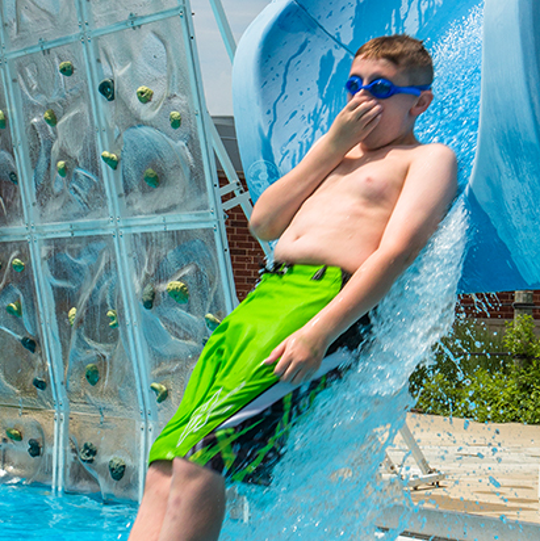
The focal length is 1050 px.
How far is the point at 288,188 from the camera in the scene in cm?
274

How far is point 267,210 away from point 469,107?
0.72 m

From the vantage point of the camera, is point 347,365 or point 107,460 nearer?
point 347,365

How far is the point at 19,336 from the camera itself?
7824mm

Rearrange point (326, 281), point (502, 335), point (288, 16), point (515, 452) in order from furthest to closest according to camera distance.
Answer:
point (502, 335) → point (515, 452) → point (288, 16) → point (326, 281)

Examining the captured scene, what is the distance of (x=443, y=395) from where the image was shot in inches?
431

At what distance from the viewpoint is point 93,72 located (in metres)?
6.83

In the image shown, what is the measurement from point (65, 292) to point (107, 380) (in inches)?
27.3

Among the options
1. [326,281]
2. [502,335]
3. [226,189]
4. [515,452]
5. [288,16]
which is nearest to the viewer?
[326,281]

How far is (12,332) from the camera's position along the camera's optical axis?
7.86 metres

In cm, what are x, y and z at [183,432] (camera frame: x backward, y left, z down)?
(-242, 20, 37)

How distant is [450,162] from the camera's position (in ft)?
8.33

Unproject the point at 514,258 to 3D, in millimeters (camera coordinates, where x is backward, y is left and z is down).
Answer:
(-2548, -600, -31)

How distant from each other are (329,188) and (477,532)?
3.22 m

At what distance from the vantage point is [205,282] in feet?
20.9

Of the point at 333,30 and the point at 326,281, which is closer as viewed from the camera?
the point at 326,281

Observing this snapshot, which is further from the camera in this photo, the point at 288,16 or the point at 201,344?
the point at 201,344

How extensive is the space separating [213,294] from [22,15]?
2480 mm

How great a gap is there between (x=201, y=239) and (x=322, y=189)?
12.1ft

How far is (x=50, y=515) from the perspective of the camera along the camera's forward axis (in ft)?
22.6

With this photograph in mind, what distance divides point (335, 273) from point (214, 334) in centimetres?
34

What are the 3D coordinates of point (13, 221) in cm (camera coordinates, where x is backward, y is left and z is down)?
(-766, 183, -35)

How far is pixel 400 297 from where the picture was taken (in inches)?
105
